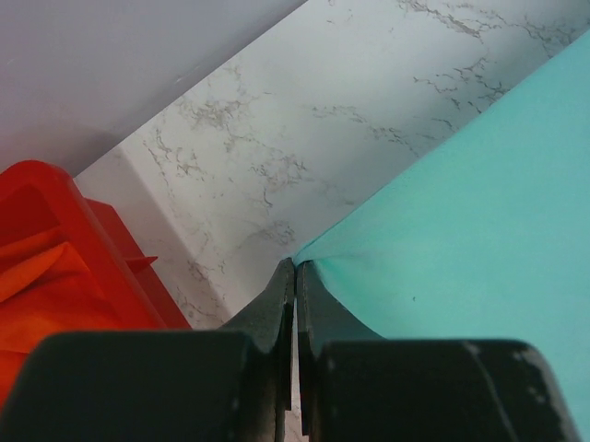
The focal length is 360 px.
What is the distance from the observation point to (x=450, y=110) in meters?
0.259

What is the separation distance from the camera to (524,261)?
0.845ft

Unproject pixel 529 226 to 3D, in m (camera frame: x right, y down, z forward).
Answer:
(0.164, 0.003, 0.256)

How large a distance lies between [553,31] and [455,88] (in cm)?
7.9

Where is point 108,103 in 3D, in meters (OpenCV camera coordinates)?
(-0.132, -0.082, 0.246)

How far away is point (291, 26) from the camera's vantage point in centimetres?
27.3

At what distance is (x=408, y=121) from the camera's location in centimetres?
26.1

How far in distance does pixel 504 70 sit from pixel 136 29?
24.7 cm

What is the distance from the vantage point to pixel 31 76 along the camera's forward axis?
19.3 cm

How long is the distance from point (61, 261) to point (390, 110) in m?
0.247

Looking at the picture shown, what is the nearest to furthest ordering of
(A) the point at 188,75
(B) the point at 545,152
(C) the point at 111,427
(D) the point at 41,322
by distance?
1. (C) the point at 111,427
2. (D) the point at 41,322
3. (B) the point at 545,152
4. (A) the point at 188,75

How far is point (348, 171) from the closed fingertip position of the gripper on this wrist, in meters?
0.132

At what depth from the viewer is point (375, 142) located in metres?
0.262

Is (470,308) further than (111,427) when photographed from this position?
Yes

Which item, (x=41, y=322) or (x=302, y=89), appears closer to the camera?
(x=41, y=322)

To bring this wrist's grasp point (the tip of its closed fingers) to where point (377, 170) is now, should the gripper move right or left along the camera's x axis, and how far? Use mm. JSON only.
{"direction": "right", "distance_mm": 57}

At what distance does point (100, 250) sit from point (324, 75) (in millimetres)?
192

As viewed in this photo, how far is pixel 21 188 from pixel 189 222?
4.07 inches

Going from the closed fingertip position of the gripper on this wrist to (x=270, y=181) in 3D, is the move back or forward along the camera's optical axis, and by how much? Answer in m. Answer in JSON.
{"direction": "forward", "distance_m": 0.118}

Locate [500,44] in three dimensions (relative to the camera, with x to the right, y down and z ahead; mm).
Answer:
(144, -129, 259)

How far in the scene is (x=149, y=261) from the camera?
0.253 meters

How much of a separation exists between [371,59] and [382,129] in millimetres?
54

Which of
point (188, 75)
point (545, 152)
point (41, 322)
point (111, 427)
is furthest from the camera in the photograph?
point (188, 75)

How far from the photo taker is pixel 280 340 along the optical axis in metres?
0.074

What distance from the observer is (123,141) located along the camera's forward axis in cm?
27.9

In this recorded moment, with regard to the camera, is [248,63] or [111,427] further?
[248,63]

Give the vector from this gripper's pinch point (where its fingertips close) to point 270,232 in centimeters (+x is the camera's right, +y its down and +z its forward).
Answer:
(-2.0, -1.1, 11.6)
